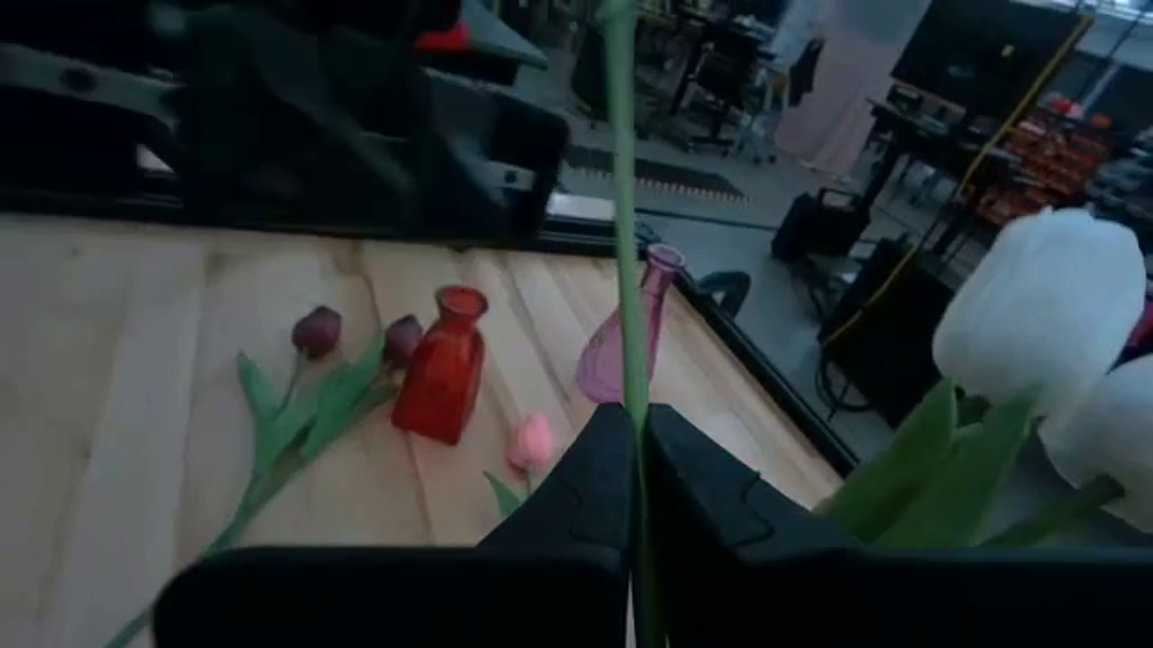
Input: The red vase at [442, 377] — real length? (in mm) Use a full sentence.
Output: The true length of the red vase at [442, 377], not its pixel size, is 114 mm.
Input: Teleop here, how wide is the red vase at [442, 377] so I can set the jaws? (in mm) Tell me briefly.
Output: Edge to edge, the red vase at [442, 377] spans 48 mm.
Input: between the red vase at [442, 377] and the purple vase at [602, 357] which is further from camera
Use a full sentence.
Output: Between the red vase at [442, 377] and the purple vase at [602, 357], the greater distance from the camera belongs to the purple vase.
